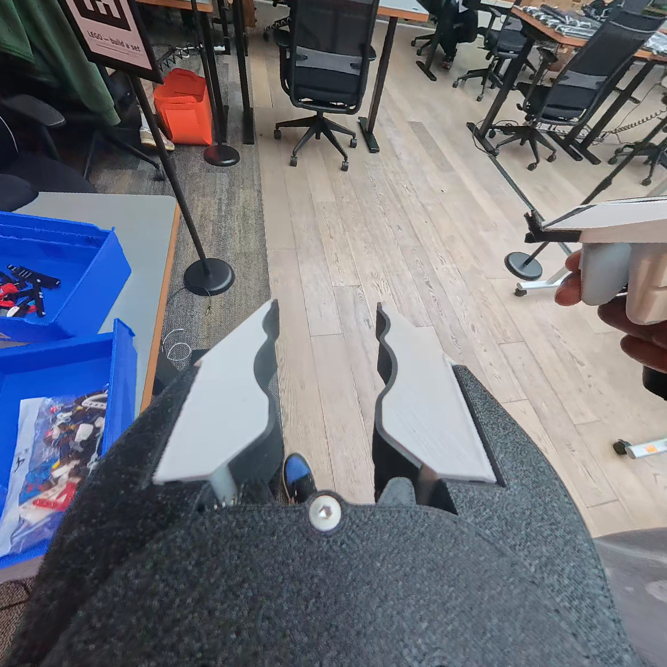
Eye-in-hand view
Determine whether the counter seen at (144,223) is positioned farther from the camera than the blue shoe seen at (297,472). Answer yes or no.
no

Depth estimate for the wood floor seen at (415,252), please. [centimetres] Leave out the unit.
178.4

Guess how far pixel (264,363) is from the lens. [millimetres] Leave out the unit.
95

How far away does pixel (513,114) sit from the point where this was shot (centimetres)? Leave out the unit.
327.9

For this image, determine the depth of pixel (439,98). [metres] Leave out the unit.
3.289

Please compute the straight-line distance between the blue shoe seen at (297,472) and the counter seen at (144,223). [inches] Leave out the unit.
34.4

